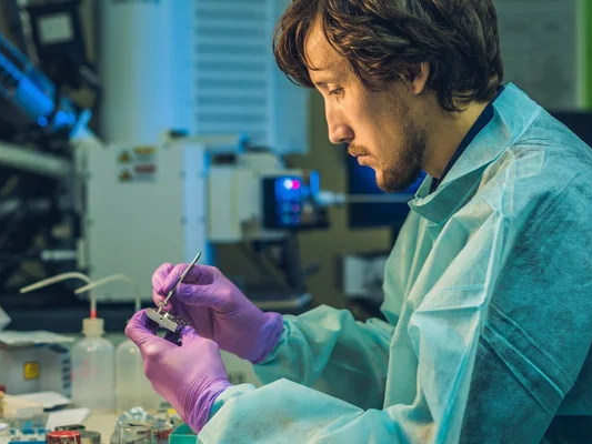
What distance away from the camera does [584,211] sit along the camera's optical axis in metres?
1.04

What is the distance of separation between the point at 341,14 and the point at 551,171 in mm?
368

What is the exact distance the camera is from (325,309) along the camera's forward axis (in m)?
1.57

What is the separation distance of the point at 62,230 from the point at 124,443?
5.07 ft

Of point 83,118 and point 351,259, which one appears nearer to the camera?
point 83,118

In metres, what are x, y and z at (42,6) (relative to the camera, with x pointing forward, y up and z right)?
(2.79, 0.72, -0.85)

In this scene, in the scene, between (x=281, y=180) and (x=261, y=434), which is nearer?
(x=261, y=434)

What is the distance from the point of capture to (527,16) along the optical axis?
4.36 metres

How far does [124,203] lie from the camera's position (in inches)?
103

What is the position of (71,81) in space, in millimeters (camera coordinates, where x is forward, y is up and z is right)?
(2906, 489, -781)

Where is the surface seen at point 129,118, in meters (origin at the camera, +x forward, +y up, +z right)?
(3.12, 0.39, -0.62)

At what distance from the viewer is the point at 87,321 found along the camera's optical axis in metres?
1.62

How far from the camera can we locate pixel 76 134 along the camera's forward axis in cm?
283

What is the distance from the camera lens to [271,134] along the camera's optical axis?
3986mm

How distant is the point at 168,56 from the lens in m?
3.14

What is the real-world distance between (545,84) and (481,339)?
3672mm

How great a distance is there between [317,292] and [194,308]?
9.06 feet

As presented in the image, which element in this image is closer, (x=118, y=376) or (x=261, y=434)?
(x=261, y=434)

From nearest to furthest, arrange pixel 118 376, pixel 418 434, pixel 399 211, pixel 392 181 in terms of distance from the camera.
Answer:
pixel 418 434 → pixel 392 181 → pixel 118 376 → pixel 399 211

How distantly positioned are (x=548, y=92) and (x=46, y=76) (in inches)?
105

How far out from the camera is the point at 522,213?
101cm

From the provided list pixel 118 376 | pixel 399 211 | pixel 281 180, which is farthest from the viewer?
pixel 399 211

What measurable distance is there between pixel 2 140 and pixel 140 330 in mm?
1543
